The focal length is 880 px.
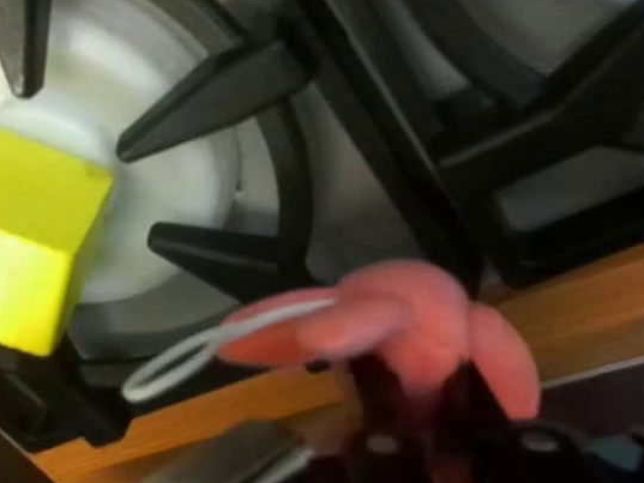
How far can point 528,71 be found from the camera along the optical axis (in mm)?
146

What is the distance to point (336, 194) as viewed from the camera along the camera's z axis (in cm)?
17.7

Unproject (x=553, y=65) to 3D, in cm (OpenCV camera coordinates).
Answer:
(3.9, -3.0, 15.5)

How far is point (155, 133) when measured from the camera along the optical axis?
0.519 feet

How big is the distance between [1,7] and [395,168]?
7.3 centimetres

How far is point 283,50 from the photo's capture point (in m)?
0.146

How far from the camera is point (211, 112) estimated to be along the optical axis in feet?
0.507

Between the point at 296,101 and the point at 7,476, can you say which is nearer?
the point at 296,101

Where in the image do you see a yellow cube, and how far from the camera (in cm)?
(7, 243), 15.3 cm

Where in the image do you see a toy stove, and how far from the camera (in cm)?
[337, 124], 16.4 cm

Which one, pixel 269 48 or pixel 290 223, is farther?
pixel 290 223

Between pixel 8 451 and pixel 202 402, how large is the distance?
6.7 cm

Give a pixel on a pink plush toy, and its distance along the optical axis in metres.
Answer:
(409, 307), 0.155 metres

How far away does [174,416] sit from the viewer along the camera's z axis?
252 mm

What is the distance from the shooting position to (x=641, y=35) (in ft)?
0.448

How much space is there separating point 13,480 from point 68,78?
0.149 m

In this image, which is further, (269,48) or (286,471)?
(269,48)

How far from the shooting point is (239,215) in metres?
0.182

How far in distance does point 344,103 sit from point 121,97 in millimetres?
42

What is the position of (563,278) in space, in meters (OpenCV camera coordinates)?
(0.056, 0.009, 0.210)
